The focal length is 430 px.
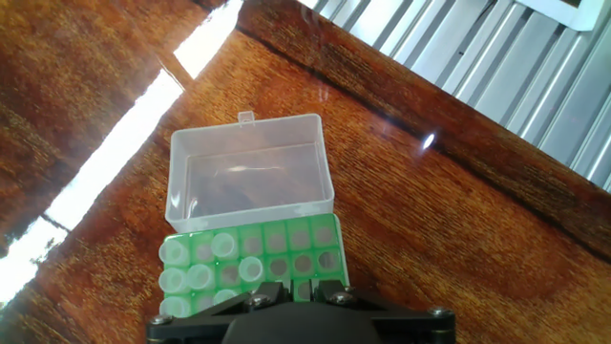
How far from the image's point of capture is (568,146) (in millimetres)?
460

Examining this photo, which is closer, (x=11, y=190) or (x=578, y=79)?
(x=11, y=190)

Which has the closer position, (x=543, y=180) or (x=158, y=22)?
(x=543, y=180)

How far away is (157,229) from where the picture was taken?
1.424 ft

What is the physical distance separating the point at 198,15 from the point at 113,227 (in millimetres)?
245

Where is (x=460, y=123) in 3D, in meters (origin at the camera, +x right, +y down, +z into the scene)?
(0.162, -0.047, 0.460)

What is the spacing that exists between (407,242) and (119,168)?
0.303 meters

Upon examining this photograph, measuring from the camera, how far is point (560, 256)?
0.434 m

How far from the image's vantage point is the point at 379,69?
0.471 m

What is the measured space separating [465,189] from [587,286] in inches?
5.89

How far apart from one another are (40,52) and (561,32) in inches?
22.69

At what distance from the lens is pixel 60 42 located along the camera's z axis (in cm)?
47.2

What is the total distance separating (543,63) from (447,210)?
0.659 ft

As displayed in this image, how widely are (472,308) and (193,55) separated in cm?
38.8

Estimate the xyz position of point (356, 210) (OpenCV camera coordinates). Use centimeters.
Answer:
(4.9, 4.4, 44.1)

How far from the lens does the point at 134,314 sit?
41.8 centimetres

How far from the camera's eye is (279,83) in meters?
0.467

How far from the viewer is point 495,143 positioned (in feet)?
1.499

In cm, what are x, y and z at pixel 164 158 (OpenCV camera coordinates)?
(-15.0, -1.0, 45.0)

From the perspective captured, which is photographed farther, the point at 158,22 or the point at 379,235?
the point at 158,22

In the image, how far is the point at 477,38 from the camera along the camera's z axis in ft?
1.586
